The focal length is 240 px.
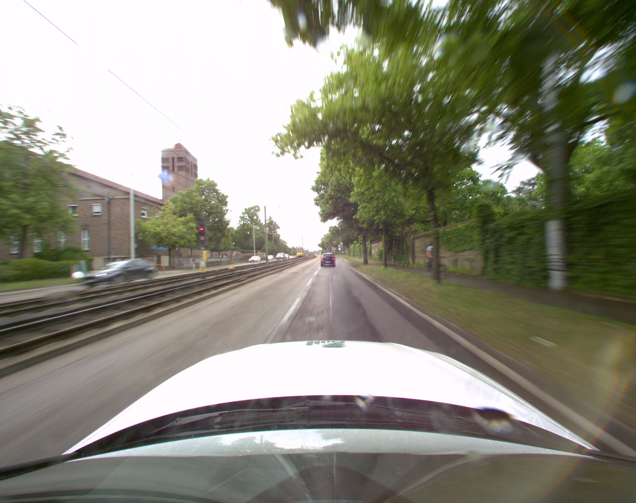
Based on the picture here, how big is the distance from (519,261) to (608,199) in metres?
2.78

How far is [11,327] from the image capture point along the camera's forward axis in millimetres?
5456

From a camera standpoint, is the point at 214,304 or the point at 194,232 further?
the point at 194,232

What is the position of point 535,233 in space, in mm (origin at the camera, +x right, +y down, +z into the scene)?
(6999, -541, 7811)

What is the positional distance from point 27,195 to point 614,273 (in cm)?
3491

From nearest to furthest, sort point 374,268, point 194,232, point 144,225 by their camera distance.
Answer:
1. point 374,268
2. point 144,225
3. point 194,232

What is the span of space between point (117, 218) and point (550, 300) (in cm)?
4117

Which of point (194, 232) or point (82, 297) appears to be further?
point (194, 232)

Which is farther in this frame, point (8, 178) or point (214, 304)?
point (8, 178)

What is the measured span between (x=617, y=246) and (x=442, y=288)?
13.2 feet

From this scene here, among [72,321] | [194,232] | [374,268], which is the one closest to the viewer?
[72,321]

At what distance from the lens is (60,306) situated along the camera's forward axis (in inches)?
278

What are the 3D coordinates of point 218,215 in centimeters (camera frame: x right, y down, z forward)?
(-1841, -609, 4228)

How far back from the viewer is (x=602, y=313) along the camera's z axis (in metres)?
4.33

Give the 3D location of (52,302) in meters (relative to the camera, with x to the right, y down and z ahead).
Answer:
(-9.63, 1.86, 8.48)

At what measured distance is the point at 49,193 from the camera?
20.6 metres

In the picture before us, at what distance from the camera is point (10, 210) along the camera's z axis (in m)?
18.3

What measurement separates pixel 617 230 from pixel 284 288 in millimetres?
9891

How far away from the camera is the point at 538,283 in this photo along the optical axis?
24.6 feet

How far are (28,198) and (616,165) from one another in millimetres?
44639

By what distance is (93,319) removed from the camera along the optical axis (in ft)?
20.2

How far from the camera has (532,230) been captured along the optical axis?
25.9 ft

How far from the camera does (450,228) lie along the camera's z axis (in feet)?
43.8
